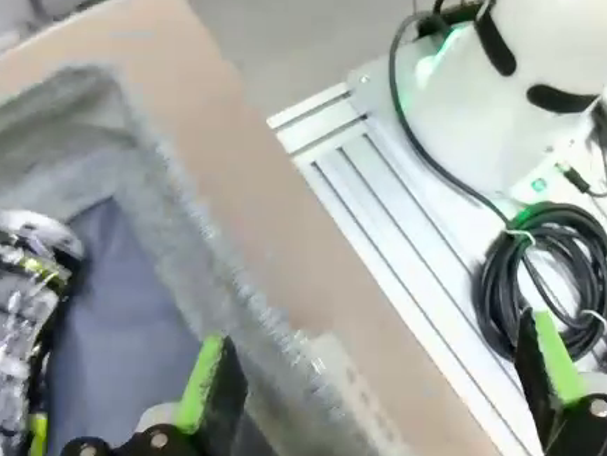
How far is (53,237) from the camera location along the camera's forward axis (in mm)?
243

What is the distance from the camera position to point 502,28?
313mm

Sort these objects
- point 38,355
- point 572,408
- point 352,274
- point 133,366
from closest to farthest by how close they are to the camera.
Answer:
point 572,408, point 38,355, point 133,366, point 352,274

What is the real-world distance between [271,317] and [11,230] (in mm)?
142

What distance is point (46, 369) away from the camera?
0.24m

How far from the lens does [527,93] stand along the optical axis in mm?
325

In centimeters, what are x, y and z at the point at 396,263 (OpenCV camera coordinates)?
(8.1, 3.1, 44.1)

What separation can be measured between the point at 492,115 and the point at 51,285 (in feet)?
1.06

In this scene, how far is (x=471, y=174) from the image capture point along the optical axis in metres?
0.43

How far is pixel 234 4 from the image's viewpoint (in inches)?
55.26

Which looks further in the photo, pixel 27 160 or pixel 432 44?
pixel 432 44

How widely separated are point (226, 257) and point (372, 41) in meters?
1.35

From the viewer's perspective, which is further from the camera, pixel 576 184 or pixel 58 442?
pixel 576 184

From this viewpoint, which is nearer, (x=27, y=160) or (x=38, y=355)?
(x=38, y=355)

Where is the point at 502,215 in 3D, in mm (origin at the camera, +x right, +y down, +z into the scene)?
(171, -10, 415)

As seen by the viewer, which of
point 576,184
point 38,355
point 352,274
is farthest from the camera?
point 576,184

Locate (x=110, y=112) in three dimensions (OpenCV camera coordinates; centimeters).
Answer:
(-10.5, -6.0, 25.5)

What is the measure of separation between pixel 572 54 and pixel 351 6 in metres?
1.30

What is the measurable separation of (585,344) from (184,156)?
1.241ft

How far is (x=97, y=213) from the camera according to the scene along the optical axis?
0.908 ft

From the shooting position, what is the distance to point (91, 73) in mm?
223

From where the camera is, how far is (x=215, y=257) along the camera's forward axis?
206mm

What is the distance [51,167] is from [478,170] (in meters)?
0.33
